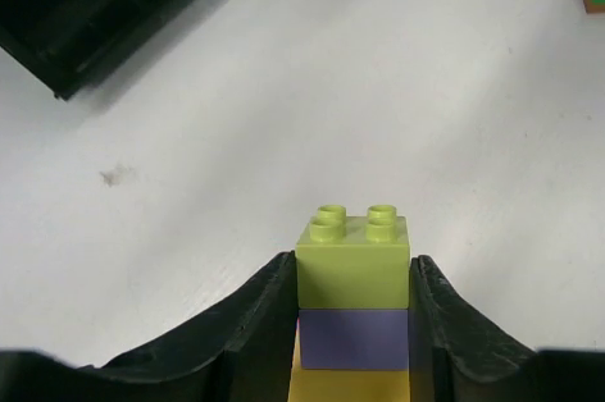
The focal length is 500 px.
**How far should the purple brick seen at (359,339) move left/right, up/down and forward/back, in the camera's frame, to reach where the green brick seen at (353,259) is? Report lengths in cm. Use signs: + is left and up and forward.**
0.2, 2.3, -0.5

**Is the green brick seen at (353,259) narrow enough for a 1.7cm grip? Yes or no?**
No.

